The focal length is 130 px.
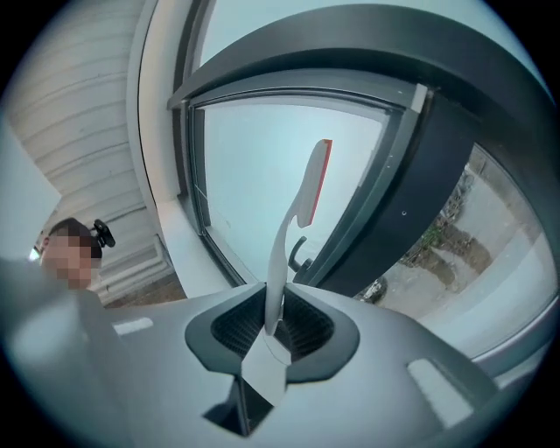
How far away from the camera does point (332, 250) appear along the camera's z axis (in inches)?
8.67

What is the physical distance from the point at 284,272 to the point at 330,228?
0.624 feet

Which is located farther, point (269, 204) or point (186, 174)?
point (186, 174)

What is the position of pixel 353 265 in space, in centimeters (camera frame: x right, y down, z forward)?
(12.7, 7.9, 19.9)

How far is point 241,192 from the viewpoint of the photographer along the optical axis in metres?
0.479

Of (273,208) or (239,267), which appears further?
(239,267)

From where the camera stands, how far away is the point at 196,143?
1.744ft

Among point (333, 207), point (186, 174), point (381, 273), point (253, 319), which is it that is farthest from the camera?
point (186, 174)

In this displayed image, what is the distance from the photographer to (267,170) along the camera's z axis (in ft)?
1.138

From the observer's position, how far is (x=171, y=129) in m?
0.773

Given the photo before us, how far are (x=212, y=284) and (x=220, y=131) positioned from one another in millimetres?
771

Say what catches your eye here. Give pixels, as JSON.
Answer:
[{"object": "window handle", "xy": [295, 262]}, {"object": "squeegee", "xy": [303, 198]}]

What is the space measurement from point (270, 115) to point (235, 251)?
26.68 inches

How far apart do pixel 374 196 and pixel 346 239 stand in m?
0.080

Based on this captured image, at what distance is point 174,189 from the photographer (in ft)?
3.576

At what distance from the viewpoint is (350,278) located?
0.208 metres

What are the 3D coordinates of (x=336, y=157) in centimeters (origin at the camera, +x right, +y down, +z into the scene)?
(10.4, -10.9, 21.1)

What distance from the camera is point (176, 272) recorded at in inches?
25.24
